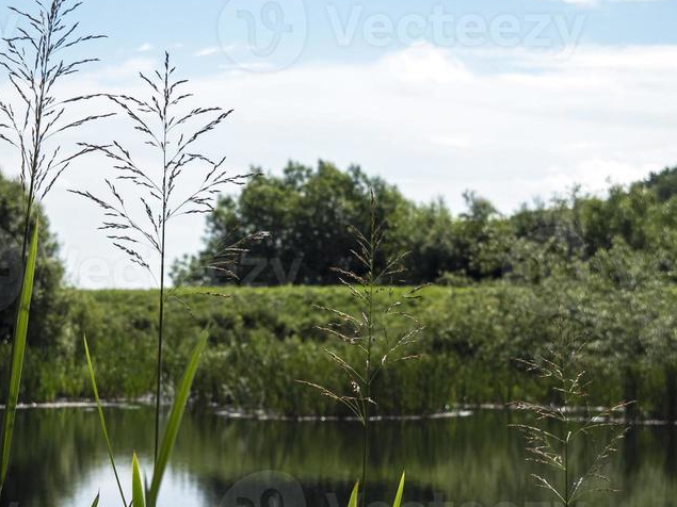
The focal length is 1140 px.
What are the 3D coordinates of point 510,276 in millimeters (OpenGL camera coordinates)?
(2343, -323, -15876)

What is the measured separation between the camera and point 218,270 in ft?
4.12

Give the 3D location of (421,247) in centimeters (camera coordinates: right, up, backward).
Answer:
(147, 10, -2056)

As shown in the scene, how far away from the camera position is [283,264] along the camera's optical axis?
22808 millimetres

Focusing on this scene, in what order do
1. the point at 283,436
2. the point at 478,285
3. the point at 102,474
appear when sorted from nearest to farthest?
the point at 102,474
the point at 283,436
the point at 478,285

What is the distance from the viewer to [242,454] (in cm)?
900

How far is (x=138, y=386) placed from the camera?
39.7ft

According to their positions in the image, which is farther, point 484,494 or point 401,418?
point 401,418

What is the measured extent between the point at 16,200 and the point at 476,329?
6170 millimetres

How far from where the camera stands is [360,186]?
81.9 feet

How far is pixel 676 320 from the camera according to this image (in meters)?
13.5

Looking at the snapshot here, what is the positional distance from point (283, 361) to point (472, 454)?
11.7ft

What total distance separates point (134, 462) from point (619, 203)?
2662 cm

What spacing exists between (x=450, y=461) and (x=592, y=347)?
4.83 metres

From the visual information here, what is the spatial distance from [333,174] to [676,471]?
16841 millimetres

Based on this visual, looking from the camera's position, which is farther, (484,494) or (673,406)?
(673,406)

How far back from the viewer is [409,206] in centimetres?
2540

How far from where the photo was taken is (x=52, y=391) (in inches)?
491

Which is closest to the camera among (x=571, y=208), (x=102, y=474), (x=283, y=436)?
(x=102, y=474)

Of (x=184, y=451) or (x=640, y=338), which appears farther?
(x=640, y=338)

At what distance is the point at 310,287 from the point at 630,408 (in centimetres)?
928

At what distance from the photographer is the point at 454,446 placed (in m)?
9.32

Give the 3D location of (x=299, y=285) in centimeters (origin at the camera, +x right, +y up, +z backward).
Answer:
(-72, -59, -2055)
